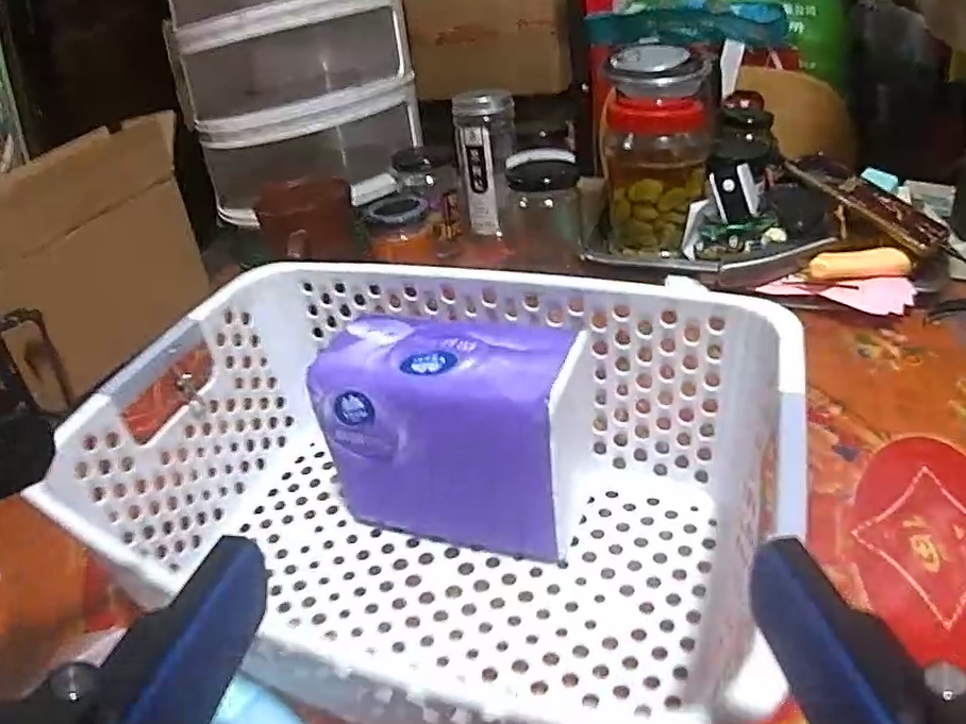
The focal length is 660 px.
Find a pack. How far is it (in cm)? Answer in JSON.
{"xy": [447, 430], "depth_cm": 28.0}
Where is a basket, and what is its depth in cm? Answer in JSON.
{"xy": [783, 438], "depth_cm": 20.7}
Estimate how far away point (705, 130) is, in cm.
51.7
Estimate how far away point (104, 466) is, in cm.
27.3
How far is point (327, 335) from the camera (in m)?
0.387
